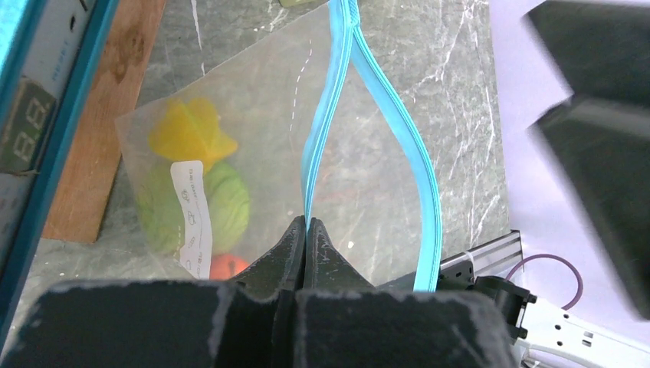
Out of the spot at column 415, row 99 and the spot at column 116, row 141, closest to the camera is the spot at column 116, row 141.
In camera coordinates, the spot at column 119, row 29 has a depth of 0.311 m.
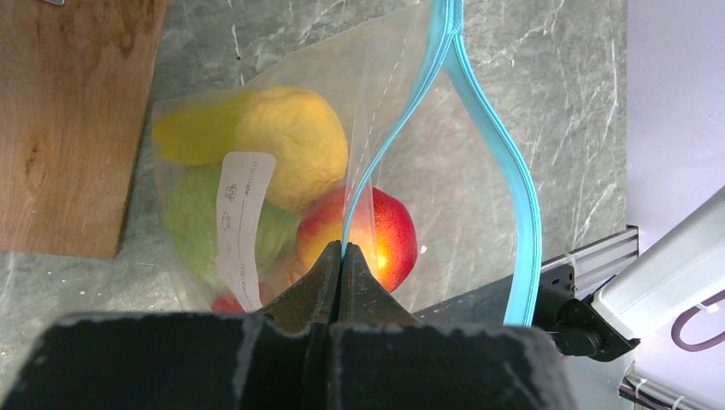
Out of the spot at column 26, row 97 and the spot at column 670, row 67, closest to the camera is the spot at column 26, row 97.
In camera coordinates, the spot at column 459, row 280 has a depth of 0.462 m.
